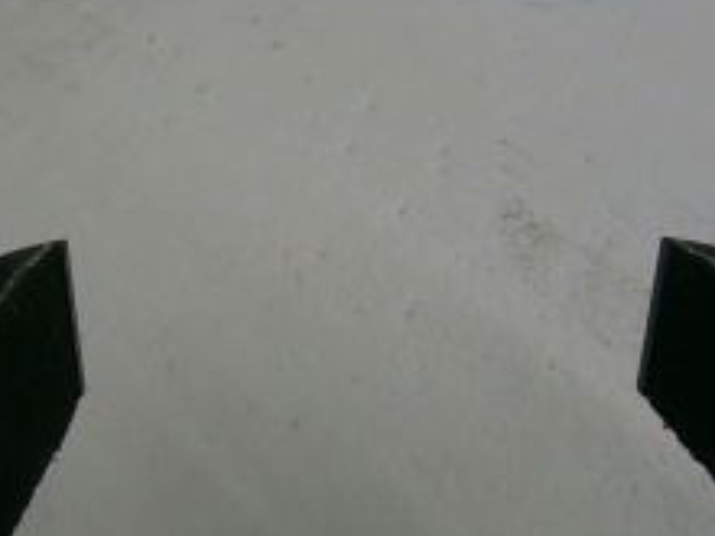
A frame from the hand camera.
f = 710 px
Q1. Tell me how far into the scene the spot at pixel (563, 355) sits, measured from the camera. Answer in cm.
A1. I'd estimate 18.8 cm.

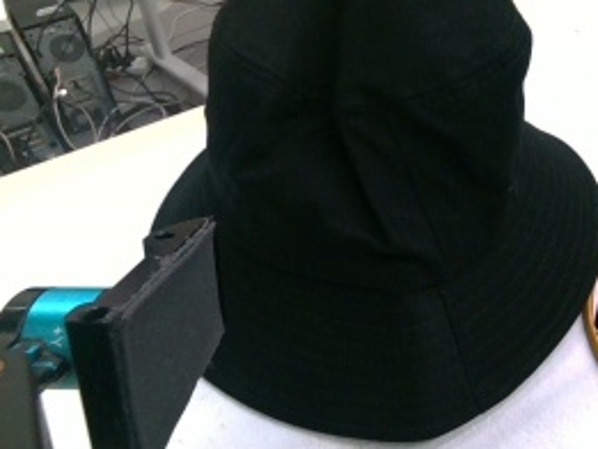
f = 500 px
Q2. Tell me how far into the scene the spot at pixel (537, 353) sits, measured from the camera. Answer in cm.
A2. I'd estimate 22.2 cm.

